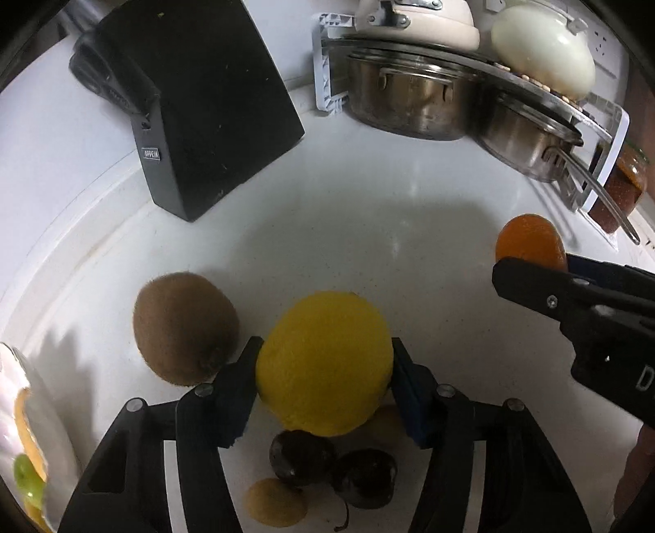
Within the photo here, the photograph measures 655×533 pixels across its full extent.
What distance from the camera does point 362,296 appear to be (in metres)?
0.15

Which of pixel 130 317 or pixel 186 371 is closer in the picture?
pixel 186 371

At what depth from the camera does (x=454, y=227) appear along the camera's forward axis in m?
0.18

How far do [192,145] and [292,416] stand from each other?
0.19 metres

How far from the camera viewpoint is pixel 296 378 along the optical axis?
0.08m

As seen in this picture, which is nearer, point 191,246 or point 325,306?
point 325,306

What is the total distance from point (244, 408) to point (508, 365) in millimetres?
145

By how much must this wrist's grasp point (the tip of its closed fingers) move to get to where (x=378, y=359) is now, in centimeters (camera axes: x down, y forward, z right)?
(-0.6, -4.5, 1.9)

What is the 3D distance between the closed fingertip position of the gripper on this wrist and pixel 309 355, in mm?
52

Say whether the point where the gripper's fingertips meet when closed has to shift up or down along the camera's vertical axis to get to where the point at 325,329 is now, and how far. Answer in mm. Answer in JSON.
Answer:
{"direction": "up", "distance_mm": 17}

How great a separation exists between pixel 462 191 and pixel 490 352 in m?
0.16

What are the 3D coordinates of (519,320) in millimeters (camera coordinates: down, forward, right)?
(28, 131, 132)

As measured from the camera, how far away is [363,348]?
0.276ft

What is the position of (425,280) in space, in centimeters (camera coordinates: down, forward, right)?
(0.1, 15.4, 6.5)

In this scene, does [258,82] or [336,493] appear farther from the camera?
[258,82]

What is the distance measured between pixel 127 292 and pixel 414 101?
35.6cm

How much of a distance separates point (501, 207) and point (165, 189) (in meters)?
0.32

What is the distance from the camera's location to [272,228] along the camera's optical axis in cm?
18.8

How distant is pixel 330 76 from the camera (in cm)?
26.8

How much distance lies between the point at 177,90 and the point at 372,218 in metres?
0.18

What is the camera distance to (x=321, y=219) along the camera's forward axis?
19.1 cm

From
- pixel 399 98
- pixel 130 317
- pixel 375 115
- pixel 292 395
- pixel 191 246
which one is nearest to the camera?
pixel 292 395

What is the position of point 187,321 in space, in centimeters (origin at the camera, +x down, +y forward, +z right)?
(1.8, 9.6, -5.8)

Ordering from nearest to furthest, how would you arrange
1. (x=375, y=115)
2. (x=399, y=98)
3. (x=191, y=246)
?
1. (x=191, y=246)
2. (x=399, y=98)
3. (x=375, y=115)

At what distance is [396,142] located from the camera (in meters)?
0.27

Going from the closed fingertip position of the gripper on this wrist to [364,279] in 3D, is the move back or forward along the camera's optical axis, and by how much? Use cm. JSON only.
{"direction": "forward", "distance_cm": 2.7}

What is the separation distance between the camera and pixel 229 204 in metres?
0.21
